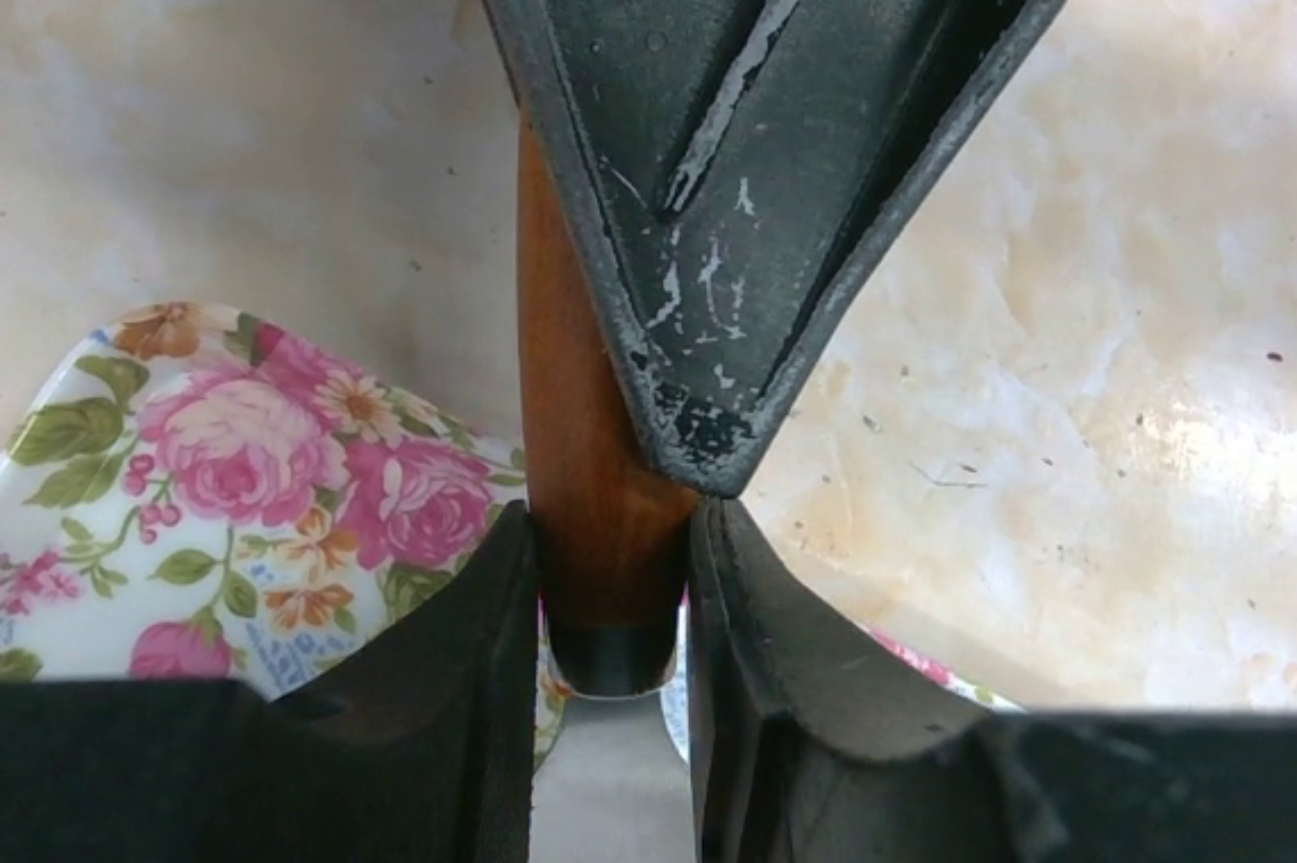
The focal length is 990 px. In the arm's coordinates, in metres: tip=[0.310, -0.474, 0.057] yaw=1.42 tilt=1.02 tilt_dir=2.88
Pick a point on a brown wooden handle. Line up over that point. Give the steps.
Brown wooden handle: pixel (609, 507)
Where the gripper would land: (629, 520)
Offset right in the picture ≈ -0.006 m
Offset up in the picture ≈ 0.002 m
Picture right, in the arm's axes = (cos(yaw), sin(yaw)) = (cos(1.42), sin(1.42)) = (0.150, 0.989)
Picture up, in the arm's axes = (-sin(yaw), cos(yaw)) = (-0.989, 0.150)
Move = offset right * picture right + offset up * picture up = -0.006 * (0.150, 0.989) + 0.002 * (-0.989, 0.150) = (-0.003, -0.006) m
Target = tip + move = (0.310, -0.474) + (-0.003, -0.006) = (0.307, -0.480) m
Length of the move = sqrt((-0.003)^2 + (-0.006)^2) = 0.007 m
Already lined up (within 0.02 m)? 0.007 < 0.02, so yes
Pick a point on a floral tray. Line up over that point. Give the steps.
Floral tray: pixel (235, 500)
Where the gripper would land: (629, 520)
Offset right in the picture ≈ -0.063 m
Offset up in the picture ≈ 0.004 m
Picture right, in the arm's axes = (cos(yaw), sin(yaw)) = (cos(1.42), sin(1.42)) = (0.150, 0.989)
Picture up, in the arm's axes = (-sin(yaw), cos(yaw)) = (-0.989, 0.150)
Move = offset right * picture right + offset up * picture up = -0.063 * (0.150, 0.989) + 0.004 * (-0.989, 0.150) = (-0.013, -0.062) m
Target = tip + move = (0.310, -0.474) + (-0.013, -0.062) = (0.297, -0.536) m
Length of the move = sqrt((-0.013)^2 + (-0.062)^2) = 0.063 m
Already lined up (within 0.02 m)? 0.063 >= 0.02, so no
